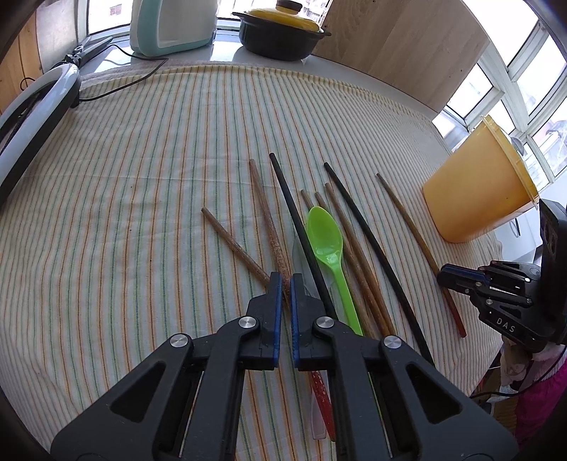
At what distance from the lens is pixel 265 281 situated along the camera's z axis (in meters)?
0.14

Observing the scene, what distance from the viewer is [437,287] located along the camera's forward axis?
18.3 cm

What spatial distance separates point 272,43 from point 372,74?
0.33 metres

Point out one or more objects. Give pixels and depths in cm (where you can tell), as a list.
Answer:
- green spoon (327, 241): 14.9 cm
- speckled red-tipped wooden chopstick (268, 216): 15.4 cm
- yellow lid (282, 17)
- ring light (32, 113)
- teal appliance (170, 25)

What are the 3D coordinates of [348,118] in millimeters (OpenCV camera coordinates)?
(88, -146, 266)

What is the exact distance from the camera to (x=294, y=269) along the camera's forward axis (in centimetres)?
14.7

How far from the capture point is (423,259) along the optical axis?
7.59 inches

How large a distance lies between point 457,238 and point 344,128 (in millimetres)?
198

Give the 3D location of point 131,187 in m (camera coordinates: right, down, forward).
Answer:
(-0.115, -0.028, 0.133)

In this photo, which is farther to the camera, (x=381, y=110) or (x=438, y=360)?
(x=381, y=110)

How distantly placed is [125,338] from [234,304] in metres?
0.07

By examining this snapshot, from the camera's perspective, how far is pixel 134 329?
0.10 meters

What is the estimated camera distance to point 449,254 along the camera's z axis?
0.21 metres

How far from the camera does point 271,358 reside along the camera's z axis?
0.06 metres

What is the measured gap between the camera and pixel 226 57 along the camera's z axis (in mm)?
275

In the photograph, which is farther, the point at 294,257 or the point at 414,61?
the point at 414,61

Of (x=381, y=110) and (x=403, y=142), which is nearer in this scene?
(x=403, y=142)

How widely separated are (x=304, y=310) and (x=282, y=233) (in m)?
0.08
